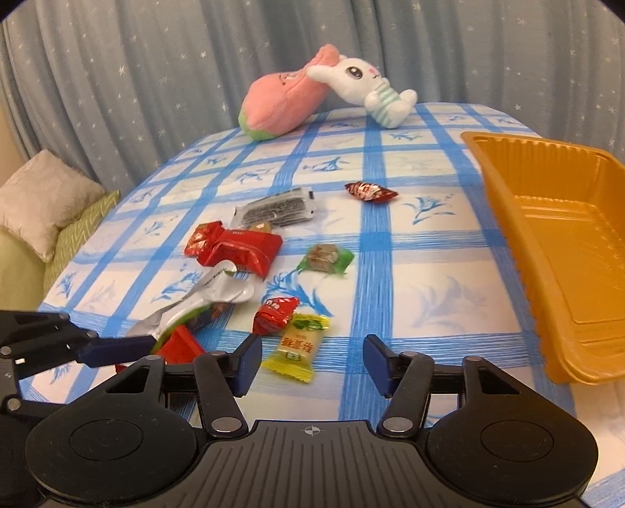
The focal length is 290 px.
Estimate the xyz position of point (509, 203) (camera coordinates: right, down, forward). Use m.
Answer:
(0.122, -0.041, 0.146)

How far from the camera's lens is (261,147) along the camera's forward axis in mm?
505

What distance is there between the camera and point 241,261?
0.234m

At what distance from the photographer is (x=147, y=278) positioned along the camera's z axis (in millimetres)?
274

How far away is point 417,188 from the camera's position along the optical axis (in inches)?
11.60

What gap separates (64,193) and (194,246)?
0.985 metres

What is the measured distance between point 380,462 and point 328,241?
0.722ft

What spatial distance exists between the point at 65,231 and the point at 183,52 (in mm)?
689

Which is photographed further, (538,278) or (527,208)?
(527,208)

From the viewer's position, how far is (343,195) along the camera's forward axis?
0.311 metres

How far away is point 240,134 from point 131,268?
0.468m

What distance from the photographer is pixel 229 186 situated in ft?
1.279

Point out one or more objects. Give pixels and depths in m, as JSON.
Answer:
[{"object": "white rabbit plush", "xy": [371, 89], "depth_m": 0.412}, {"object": "green candy", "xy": [325, 258], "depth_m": 0.221}, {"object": "pink plush", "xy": [280, 101], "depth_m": 0.452}, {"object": "dark red candy", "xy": [368, 192], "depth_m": 0.284}, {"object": "large red packet", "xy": [237, 247], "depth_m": 0.231}, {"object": "yellow candy", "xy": [299, 346], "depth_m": 0.170}]

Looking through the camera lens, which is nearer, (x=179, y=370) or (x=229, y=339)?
(x=179, y=370)

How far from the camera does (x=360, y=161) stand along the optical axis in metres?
0.365

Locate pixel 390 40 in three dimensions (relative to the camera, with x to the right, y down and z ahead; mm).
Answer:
(193, -556, 528)

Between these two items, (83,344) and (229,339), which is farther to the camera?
(229,339)

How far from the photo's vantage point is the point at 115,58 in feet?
1.876
